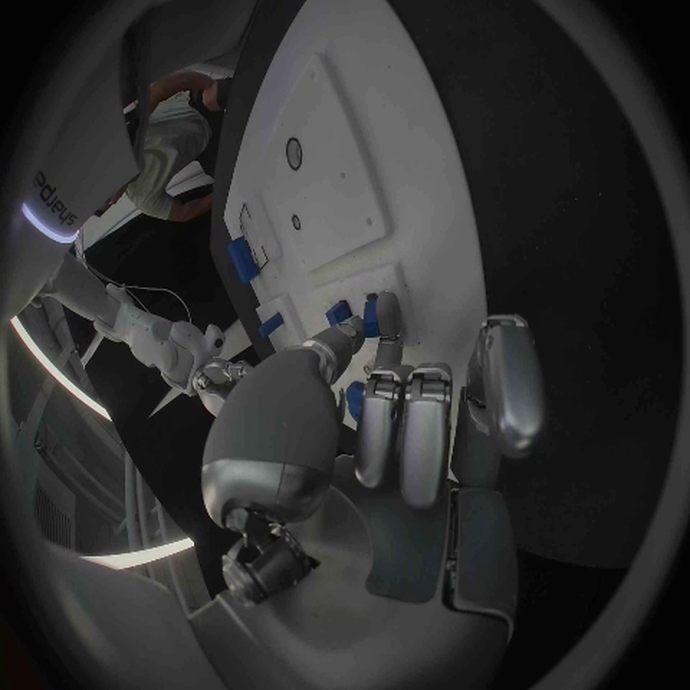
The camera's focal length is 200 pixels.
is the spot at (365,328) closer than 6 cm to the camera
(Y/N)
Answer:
N
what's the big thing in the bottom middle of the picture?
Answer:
it's a grey robot hand with jointed fingers.
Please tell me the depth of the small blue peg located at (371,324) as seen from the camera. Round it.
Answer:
13 cm
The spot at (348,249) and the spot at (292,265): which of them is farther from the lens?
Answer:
the spot at (292,265)
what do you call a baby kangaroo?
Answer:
a baby kangaroo is called a joey.
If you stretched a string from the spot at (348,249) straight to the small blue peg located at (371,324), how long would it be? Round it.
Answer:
5 cm
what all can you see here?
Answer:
robot hand, another robot arm, blue pieces, white board, light strips, a person
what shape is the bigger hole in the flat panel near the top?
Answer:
it's round.
